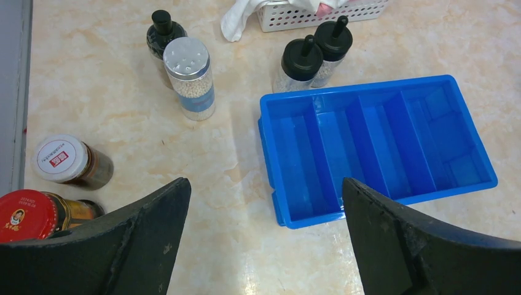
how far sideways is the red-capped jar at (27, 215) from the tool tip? Maybe 24.7 cm left.
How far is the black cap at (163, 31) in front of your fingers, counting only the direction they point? Around 27.6 cm forward.
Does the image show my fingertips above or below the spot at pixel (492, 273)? In the image, the fingertips are above the spot at pixel (492, 273).
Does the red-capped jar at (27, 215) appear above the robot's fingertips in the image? No.
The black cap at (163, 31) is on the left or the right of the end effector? From what I can see, left.
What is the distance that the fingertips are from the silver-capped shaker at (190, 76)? 22.9 cm from the fingertips.
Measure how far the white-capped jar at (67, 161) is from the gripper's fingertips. It measures 30.8 cm.
